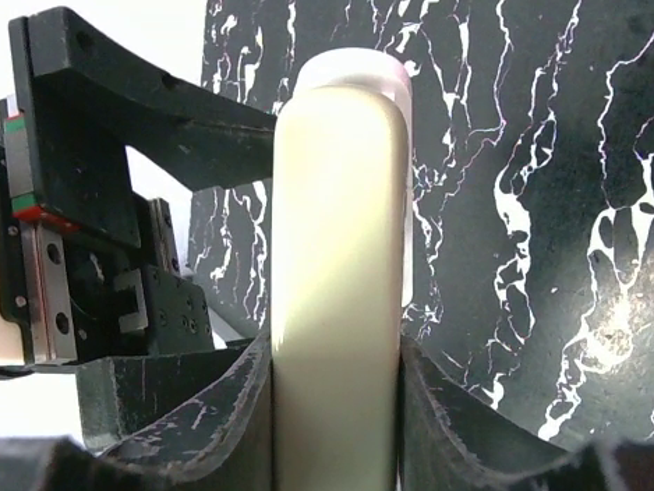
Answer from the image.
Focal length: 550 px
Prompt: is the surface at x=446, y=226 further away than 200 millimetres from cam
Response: Yes.

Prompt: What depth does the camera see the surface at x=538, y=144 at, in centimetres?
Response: 26.1 centimetres.

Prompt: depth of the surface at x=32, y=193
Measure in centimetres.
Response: 14.8 centimetres.

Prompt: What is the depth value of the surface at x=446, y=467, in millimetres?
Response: 74 millimetres.

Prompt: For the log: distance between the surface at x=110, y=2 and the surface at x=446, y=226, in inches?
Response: 13.5 inches.

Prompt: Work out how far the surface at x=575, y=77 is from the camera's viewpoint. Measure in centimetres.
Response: 24.5 centimetres.

